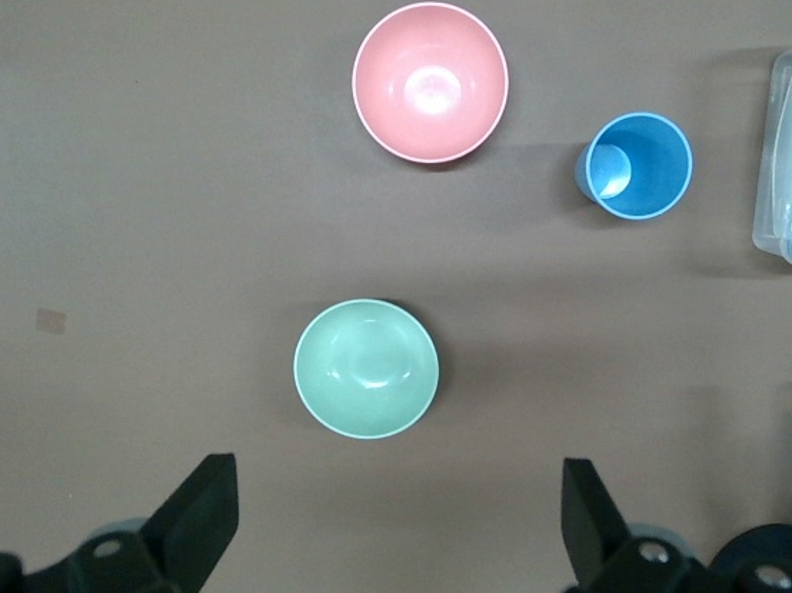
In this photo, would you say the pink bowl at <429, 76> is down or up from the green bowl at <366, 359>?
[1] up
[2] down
[1] up

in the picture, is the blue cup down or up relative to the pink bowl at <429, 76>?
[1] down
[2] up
[1] down

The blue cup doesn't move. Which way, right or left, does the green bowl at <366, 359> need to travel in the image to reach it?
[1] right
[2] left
[1] right

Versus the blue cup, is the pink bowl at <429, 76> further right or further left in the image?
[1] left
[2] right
[1] left

